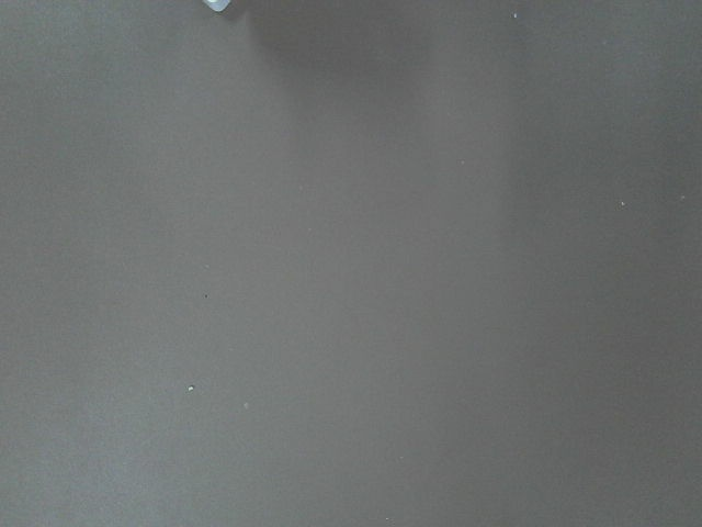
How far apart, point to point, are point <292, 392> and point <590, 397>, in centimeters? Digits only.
19.7

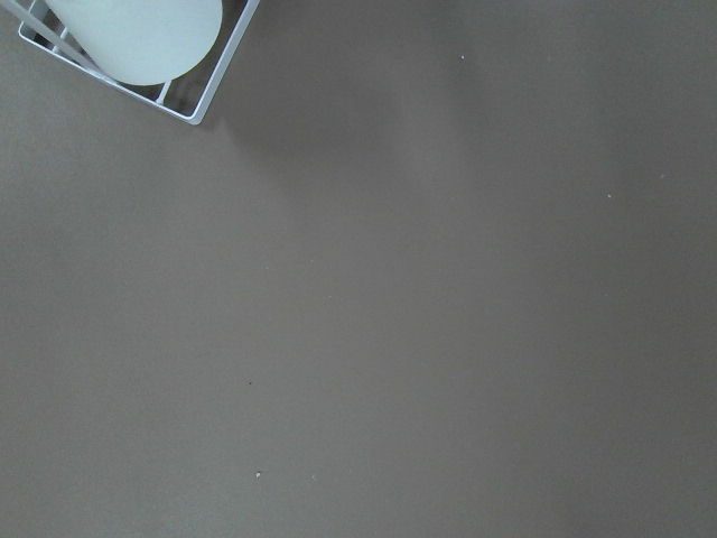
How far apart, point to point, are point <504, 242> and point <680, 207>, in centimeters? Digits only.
12.4

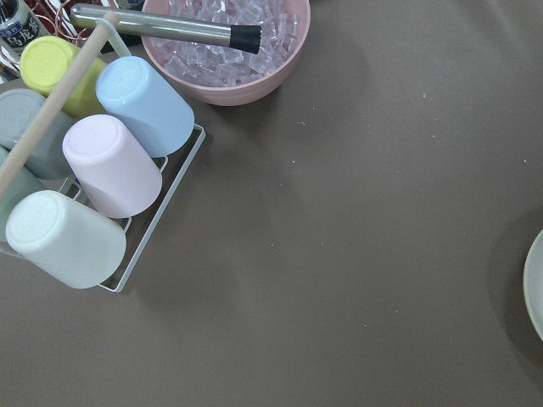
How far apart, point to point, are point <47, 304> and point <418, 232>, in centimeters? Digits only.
44.2

